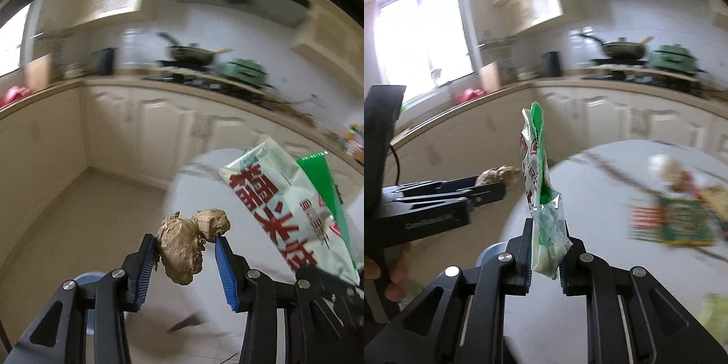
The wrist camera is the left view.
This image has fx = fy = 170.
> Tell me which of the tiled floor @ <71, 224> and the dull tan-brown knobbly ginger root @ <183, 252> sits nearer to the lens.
The dull tan-brown knobbly ginger root is closest.
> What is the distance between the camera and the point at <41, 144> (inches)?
About 29.3 in from the camera.
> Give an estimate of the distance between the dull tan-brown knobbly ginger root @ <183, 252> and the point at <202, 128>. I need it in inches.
Looks like 32.4 in.
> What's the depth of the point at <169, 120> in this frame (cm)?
88.0 cm from the camera.
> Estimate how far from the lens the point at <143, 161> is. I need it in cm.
107.0 cm from the camera.
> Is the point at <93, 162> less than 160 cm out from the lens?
Yes.
